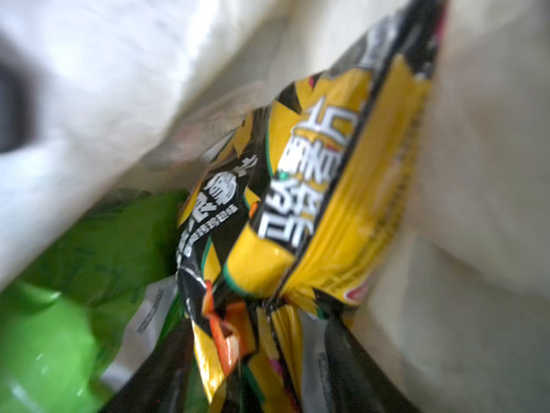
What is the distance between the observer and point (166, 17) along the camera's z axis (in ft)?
0.166

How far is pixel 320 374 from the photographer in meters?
0.084

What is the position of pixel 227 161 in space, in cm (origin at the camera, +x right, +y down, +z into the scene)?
(-2.9, -2.6, 13.6)

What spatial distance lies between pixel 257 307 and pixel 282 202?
0.128ft

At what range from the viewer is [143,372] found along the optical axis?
0.064m

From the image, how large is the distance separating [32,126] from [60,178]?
0.046 feet

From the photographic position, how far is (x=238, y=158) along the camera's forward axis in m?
0.129

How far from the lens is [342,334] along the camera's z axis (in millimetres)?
84

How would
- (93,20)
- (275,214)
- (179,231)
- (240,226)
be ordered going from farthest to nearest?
(179,231)
(240,226)
(275,214)
(93,20)

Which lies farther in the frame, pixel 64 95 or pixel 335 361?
pixel 335 361

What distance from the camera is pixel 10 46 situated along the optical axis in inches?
1.59

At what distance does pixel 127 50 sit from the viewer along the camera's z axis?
0.164ft

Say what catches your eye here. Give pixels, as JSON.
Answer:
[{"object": "zigzag bag", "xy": [318, 179]}, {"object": "green bag", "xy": [68, 286]}, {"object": "black-and-yellow snack bag", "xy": [318, 200]}]

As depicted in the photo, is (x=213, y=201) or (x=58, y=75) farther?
(x=213, y=201)

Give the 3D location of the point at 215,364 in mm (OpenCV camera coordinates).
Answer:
(-22, 54, 85)

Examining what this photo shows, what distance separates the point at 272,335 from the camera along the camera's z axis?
85mm

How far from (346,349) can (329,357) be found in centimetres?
1.3

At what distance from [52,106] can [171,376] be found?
3.05 inches
